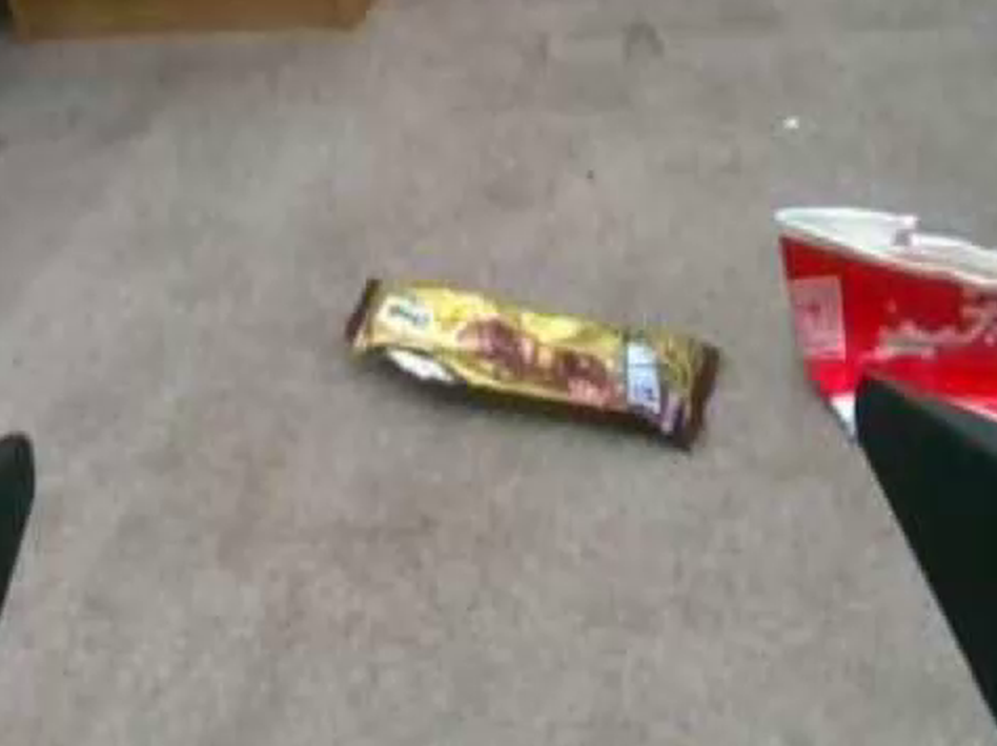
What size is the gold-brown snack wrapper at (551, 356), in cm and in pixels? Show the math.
Physical size: about 20.2 cm
Edges: (357, 306), (707, 397)
Size in pixels = sqrt((707 - 357)^2 + (397 - 306)^2) = 362 px
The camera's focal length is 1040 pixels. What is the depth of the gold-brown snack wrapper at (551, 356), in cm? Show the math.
Distance = focal length * physical size / size in pixels = 1040 * 20.2 / 362 = 58.0 cm
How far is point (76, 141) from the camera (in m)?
0.931
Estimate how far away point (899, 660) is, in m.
0.415
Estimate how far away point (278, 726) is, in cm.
43.7
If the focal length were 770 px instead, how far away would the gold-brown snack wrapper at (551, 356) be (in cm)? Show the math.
Distance = focal length * physical size / size in pixels = 770 * 20.2 / 362 = 43.0 cm
